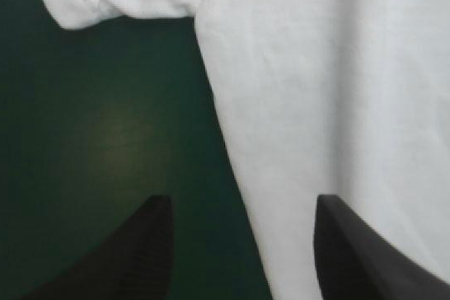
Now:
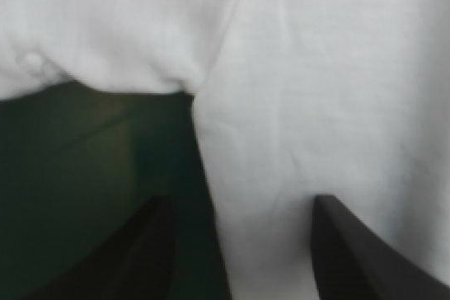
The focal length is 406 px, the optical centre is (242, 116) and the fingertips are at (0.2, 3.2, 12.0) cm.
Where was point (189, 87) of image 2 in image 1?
[192, 9]
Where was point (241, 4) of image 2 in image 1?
out of view
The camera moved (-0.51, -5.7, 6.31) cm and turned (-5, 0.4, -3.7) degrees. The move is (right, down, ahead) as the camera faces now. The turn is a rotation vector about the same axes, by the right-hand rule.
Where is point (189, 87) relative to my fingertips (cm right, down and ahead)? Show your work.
In image 1: (192, 9)
Lens distortion: small
Corrected for the turn = (192, 9) rotated by (5, -0.4, 3.7) degrees = (196, -33)
Disparity in y = -33 - 87 = -120 px
Pixels from centre = -33 - 116 = -149 px
Depth = (focal length × move down - pixels from centre × move ahead) / disparity = (406 × (-5.7) - (-149) × 6.31) / (-120) = (-2314.2 - (-940.19)) / (-120) = -1374.01 / (-120) = 11.5 cm
Right of the camera = (x - centre x) × depth / focal length = (189 - 242) × 11.5 / 406 = -1.5 cm
Down from the camera = (y - centre y) × depth / focal length = (87 - 116) × 11.5 / 406 = -0.8 cm
From the fingertips = (right, down, depth) - fingertips = (-1.5, -0.8, 11.5) - (0.2, 3.2, 12.0) = (-1.7, -4.0, -0.5) cm
Between the fingers? no
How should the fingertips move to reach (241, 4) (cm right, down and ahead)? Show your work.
In image 1: out of view, so can't triangulate
Depth ≈ 11.0 cm
Right of the camera = (x - centre x) × depth / focal length = (241 - 242) × 11.0 / 406 = 0.0 cm
Down from the camera = (y - centre y) × depth / focal length = (4 - 116) × 11.0 / 406 = -3.0 cm
From the fingertips = (right, down, depth) - fingertips = (0.0, -3.0, 11.0) - (0.2, 3.2, 12.0) = (-0.2, -6.2, -1.0) cm
Between the fingers? no
